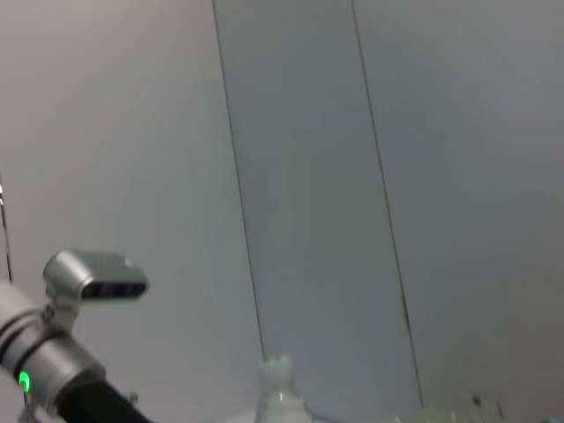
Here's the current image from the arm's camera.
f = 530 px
I need to know which of the spot at (550, 134) and the spot at (230, 161) is farther from the camera.
[a] the spot at (550, 134)
[b] the spot at (230, 161)
Answer:
b
depth from camera for the spot at (149, 199)
[a] 92.5 cm
[b] 42.9 cm
[c] 19.9 cm
Answer:
a
Is the spot at (237, 41) or is the spot at (497, 177) the farther one from the camera?
[a] the spot at (497, 177)
[b] the spot at (237, 41)
Answer:
b
Check the photo: how much farther is the spot at (359, 44) than the spot at (471, 265)?
[a] 12.7 cm
[b] 5.9 cm
Answer:
a
Could you work out the distance between the spot at (359, 44) and the spot at (550, 134)?
[a] 30.3 cm
[b] 7.5 cm
[c] 3.7 cm
[d] 15.1 cm
Answer:
a
